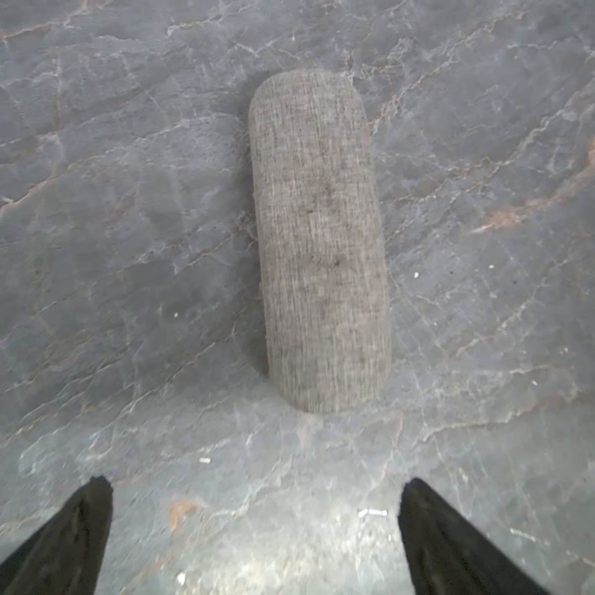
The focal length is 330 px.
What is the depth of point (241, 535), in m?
0.169
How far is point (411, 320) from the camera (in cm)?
19.0
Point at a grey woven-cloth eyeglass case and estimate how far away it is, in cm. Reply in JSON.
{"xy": [313, 172], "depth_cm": 15.8}
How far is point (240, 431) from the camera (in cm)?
17.5
